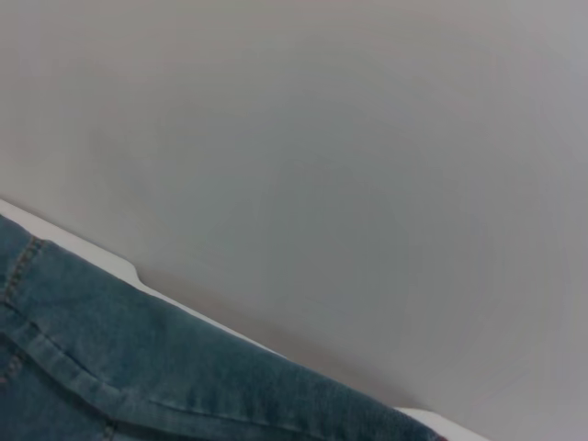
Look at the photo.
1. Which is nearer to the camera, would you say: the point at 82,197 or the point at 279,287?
point at 279,287
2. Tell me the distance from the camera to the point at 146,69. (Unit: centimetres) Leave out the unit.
55.5
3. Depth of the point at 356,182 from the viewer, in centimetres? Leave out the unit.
46.5
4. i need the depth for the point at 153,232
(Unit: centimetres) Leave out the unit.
63.9
